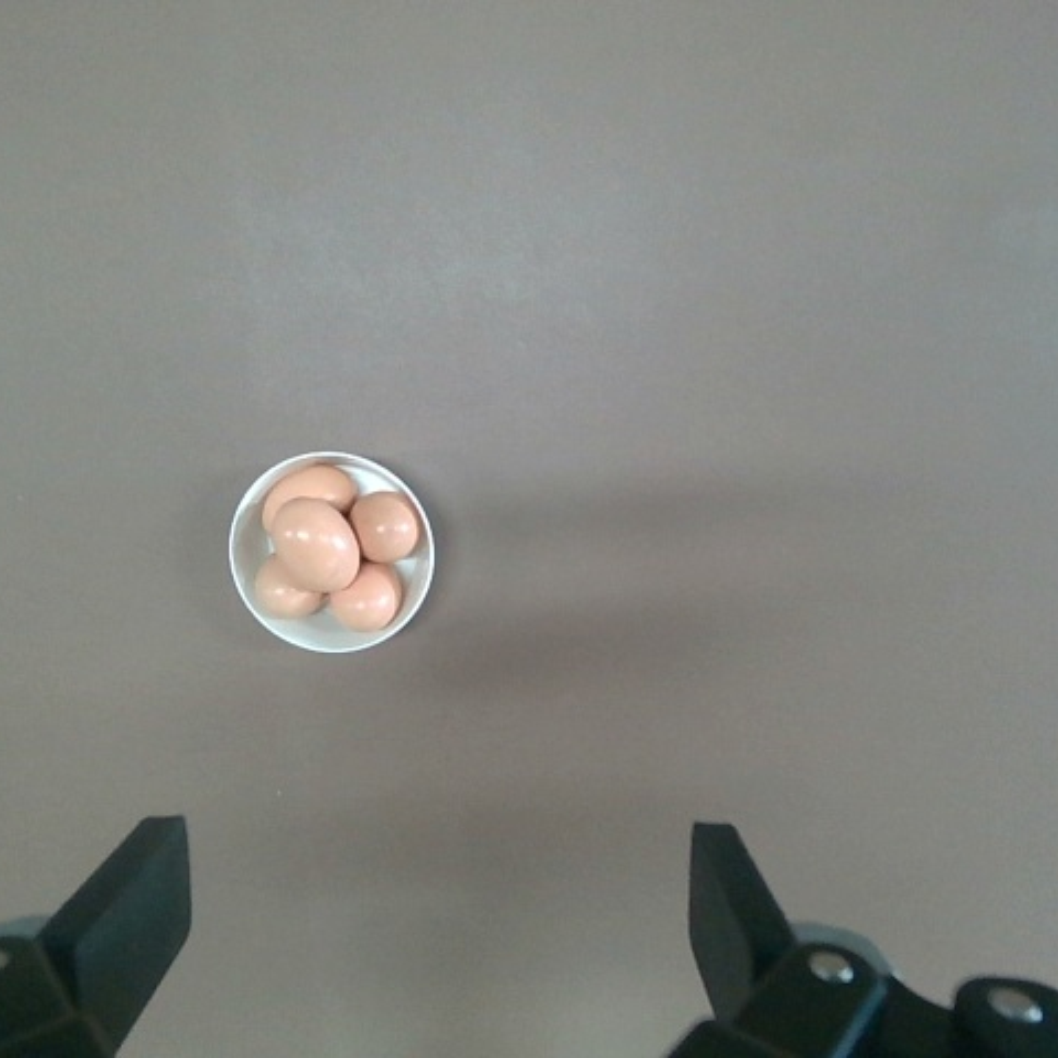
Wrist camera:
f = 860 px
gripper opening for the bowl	12.0 cm
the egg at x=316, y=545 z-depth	47.7 cm
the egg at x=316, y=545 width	4.4 cm
